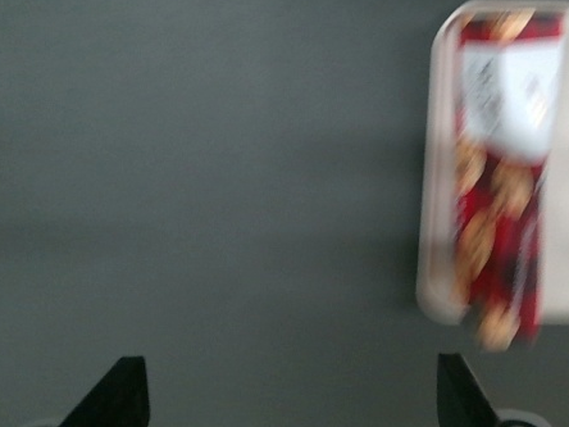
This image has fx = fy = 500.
**Taking 20 inches as the threshold, is the red cookie box @ (501,172) beyond it from the camera? True or false?**
false

**camera to pixel (392,332) distance pls**
around 18.1 inches

**Find the distance between pixel (197,104) and the camera.**
around 16.0 inches

**At what distance from the camera does pixel (0,344) appear?**
around 19.4 inches

**Would you say pixel (142,312) or pixel (504,166) is farther from the camera?**
pixel (142,312)

**I want to know how far pixel (115,217) is from the camera.**
around 17.5 inches

**Depth estimate for pixel (200,400), please.**
around 19.6 inches

